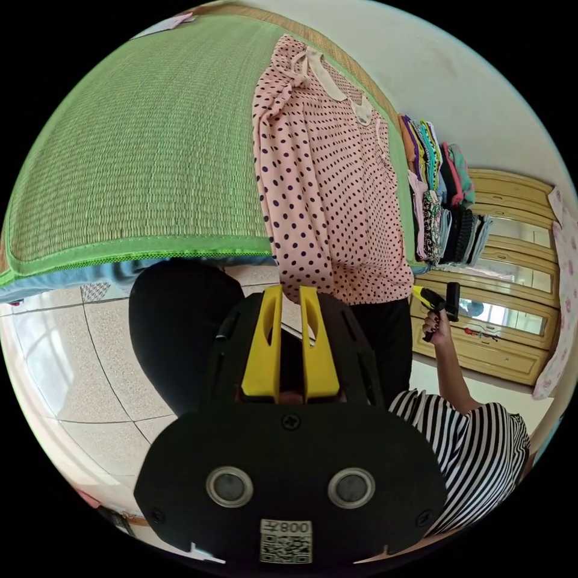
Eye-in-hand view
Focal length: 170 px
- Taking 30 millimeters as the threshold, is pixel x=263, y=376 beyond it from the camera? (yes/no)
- yes
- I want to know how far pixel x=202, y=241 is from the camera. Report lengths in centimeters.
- About 15.3 centimeters.
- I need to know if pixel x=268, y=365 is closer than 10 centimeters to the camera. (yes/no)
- yes
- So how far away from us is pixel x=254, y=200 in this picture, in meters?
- It's roughly 0.178 meters from the lens.
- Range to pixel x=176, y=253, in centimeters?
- Around 13.9 centimeters.
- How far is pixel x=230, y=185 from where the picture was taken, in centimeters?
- Around 16.0 centimeters.
